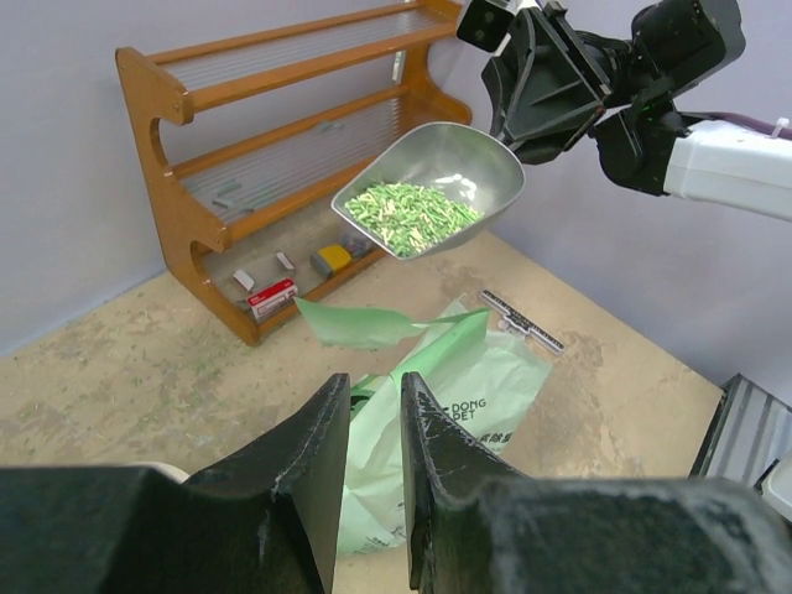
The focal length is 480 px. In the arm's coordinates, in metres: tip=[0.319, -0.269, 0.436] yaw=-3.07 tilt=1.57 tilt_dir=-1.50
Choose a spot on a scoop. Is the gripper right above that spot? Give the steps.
Scoop: at (452, 157)
Where the gripper would land: below the picture
Error right in the picture ≈ 0.050 m
Error up in the picture ≈ 0.211 m
Picture right, in the arm's axes = (cos(yaw), sin(yaw)) = (cos(-3.07), sin(-3.07)) = (-0.997, -0.072)
Picture up, in the arm's axes = (-sin(yaw), cos(yaw)) = (0.072, -0.997)
Move = error right * picture right + error up * picture up = 0.050 * (-0.997, -0.072) + 0.211 * (0.072, -0.997) = (-0.035, -0.214) m
Goal = tip + move = (0.319, -0.269) + (-0.035, -0.214) = (0.284, -0.483) m
Length of the move = sqrt((-0.035)^2 + (-0.214)^2) = 0.217 m
Lined up (within 0.02 m)? 0.217 >= 0.02, so no
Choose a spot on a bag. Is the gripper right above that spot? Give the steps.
Bag: at (483, 374)
Where the gripper would land: below the picture
Error right in the picture ≈ 0.105 m
Error up in the picture ≈ 0.134 m
Picture right, in the arm's axes = (cos(yaw), sin(yaw)) = (cos(-3.07), sin(-3.07)) = (-0.997, -0.072)
Picture up, in the arm's axes = (-sin(yaw), cos(yaw)) = (0.072, -0.997)
Move = error right * picture right + error up * picture up = 0.105 * (-0.997, -0.072) + 0.134 * (0.072, -0.997) = (-0.095, -0.141) m
Goal = tip + move = (0.319, -0.269) + (-0.095, -0.141) = (0.224, -0.410) m
Length of the move = sqrt((-0.095)^2 + (-0.141)^2) = 0.170 m
Lined up (within 0.02 m)? 0.170 >= 0.02, so no
